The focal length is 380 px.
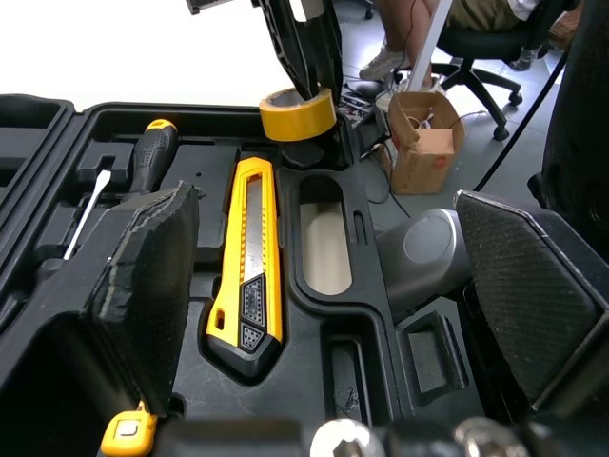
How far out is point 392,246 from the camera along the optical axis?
15.66 inches

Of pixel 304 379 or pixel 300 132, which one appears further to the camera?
pixel 300 132

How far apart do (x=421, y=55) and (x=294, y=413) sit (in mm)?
1373

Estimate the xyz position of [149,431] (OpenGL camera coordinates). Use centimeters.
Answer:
(-2.6, -3.4, -6.2)

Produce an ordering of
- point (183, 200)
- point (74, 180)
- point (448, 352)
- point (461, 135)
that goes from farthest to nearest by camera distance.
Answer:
point (461, 135) > point (74, 180) > point (448, 352) > point (183, 200)

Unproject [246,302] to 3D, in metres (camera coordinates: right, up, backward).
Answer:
(-0.029, -0.036, -0.181)

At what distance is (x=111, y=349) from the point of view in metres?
0.057

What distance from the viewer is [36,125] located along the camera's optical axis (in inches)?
10.80

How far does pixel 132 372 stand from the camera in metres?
0.061

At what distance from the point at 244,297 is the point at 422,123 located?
1349mm

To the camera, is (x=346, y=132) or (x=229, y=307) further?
(x=346, y=132)

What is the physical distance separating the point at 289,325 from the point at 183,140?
0.557 ft

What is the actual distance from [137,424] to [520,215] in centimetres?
8.1

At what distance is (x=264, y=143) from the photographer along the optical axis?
275 millimetres

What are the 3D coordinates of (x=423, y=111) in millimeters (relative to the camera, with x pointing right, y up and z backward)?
(436, 428, -1373)

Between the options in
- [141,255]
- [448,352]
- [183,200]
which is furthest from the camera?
[448,352]

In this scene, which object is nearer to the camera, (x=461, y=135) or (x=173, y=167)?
(x=173, y=167)

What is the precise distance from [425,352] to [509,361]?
8.1 cm

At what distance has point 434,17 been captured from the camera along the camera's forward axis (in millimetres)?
1171

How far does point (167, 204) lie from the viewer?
0.258ft

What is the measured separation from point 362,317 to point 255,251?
0.218ft

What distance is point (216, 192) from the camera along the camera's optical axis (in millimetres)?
229

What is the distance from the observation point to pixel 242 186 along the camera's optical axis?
0.235 m
